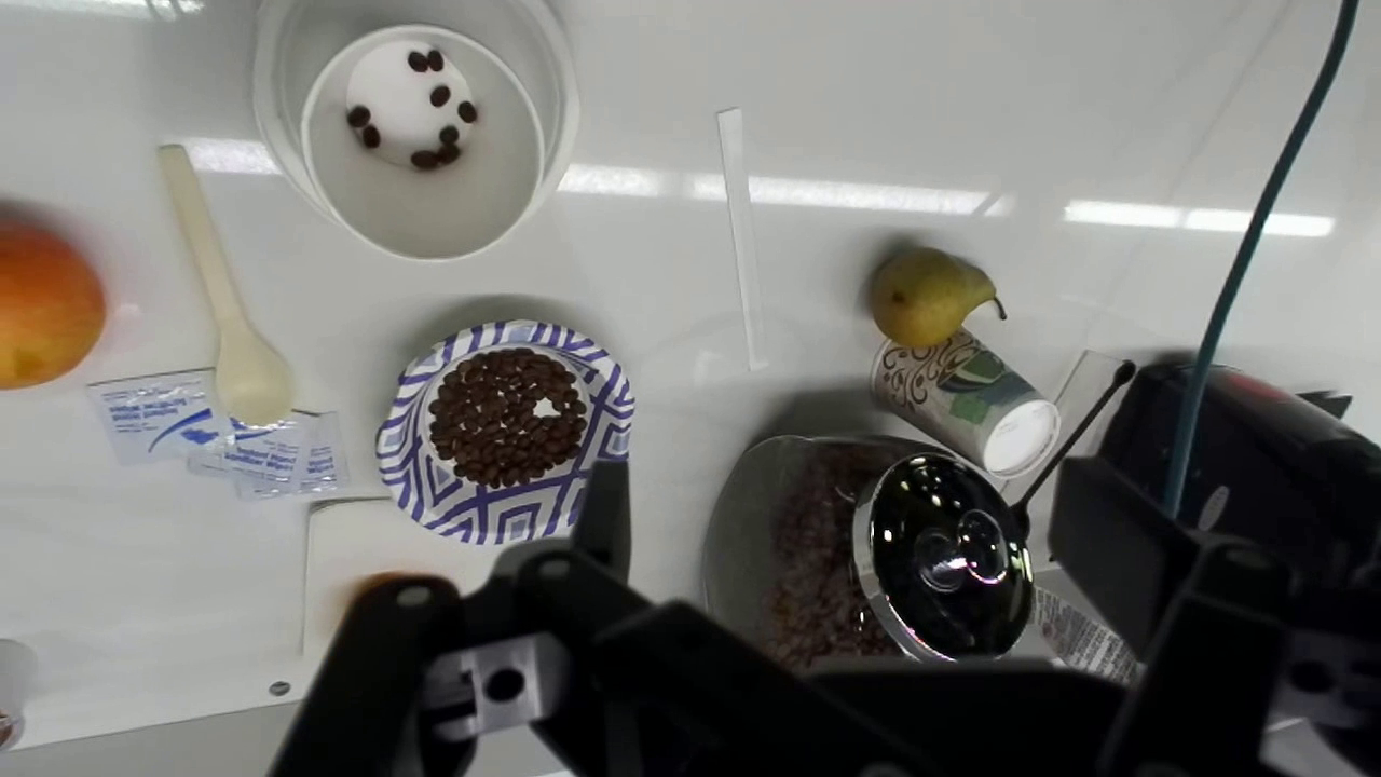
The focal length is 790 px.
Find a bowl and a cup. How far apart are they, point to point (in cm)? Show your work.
Bowl: pixel (477, 514), depth ≈ 48.9 cm
Cup: pixel (946, 384), depth ≈ 53.0 cm
Gap across the image ≈ 31.3 cm
Depth gap = 53.0 - 48.9 = 4.1 cm
Distance = √(gap across the image² + depth gap²) = √(31.3² + 4.1²) = 31.6 cm
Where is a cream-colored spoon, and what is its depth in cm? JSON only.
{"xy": [251, 368], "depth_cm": 41.7}
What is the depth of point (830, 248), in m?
0.522
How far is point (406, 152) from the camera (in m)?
0.391
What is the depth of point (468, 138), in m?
0.391
